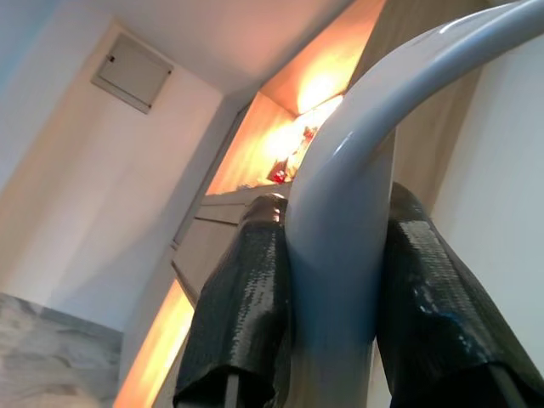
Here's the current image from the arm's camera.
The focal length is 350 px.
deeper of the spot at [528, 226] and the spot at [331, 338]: The spot at [528, 226]
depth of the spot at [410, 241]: 6.5 centimeters
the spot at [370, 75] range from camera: 6.8 centimeters
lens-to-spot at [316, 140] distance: 7.0 centimeters
